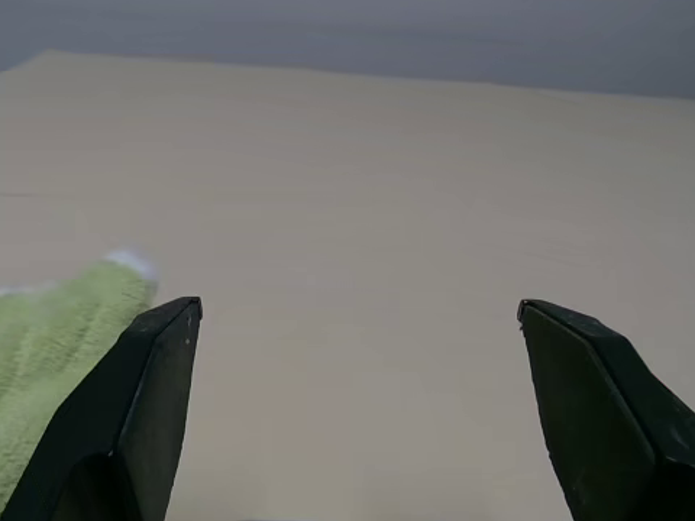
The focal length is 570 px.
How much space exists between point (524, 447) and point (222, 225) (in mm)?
257

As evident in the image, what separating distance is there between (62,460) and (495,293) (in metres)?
0.33

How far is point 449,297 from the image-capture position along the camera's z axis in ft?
1.18

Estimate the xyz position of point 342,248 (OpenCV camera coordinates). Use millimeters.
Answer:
(-4, -9, 402)

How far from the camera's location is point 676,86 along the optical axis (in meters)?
1.16

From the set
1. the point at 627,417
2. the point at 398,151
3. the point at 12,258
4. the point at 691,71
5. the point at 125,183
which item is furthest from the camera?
the point at 691,71

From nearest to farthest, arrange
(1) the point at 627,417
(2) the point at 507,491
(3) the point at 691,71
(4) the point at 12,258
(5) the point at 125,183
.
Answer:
(1) the point at 627,417
(2) the point at 507,491
(4) the point at 12,258
(5) the point at 125,183
(3) the point at 691,71

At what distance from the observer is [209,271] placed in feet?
1.16

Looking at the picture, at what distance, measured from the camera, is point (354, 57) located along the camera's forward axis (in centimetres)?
105.7

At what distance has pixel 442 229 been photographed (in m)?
0.45

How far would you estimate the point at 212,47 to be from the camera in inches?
40.15

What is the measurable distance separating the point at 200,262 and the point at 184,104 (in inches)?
16.01

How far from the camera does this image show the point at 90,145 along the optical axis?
0.53 meters

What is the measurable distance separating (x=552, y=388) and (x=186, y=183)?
0.42 metres

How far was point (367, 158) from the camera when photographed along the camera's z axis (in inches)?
23.18

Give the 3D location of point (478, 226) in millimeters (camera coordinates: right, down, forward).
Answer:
(104, -27, 464)

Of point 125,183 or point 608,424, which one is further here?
point 125,183

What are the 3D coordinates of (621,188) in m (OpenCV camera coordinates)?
(0.274, -0.072, 0.591)

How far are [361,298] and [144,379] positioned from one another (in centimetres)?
25.9

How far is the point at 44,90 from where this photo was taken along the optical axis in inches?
27.30

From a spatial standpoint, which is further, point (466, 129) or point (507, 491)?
point (466, 129)

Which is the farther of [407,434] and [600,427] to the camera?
[407,434]

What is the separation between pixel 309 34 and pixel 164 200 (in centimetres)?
69.3
